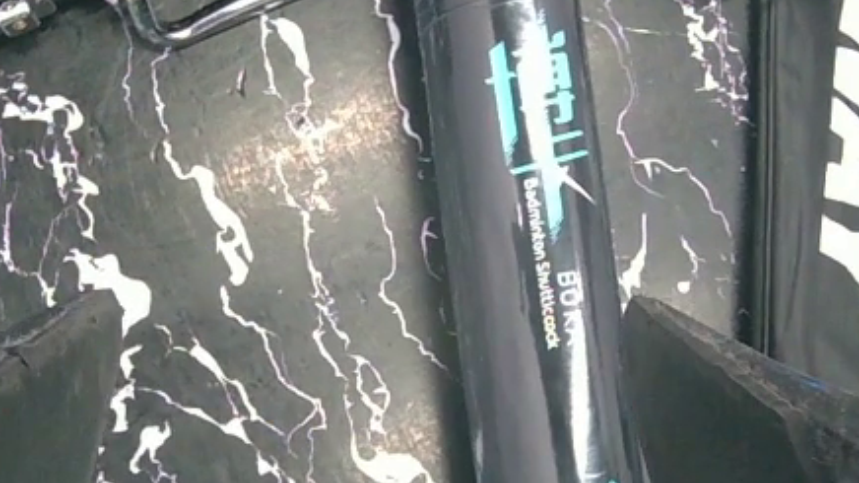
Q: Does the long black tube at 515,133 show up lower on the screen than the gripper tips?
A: no
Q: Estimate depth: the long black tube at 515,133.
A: approximately 0.319m
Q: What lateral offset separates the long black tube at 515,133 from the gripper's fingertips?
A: 0.052m right
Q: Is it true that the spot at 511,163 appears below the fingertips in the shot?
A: no
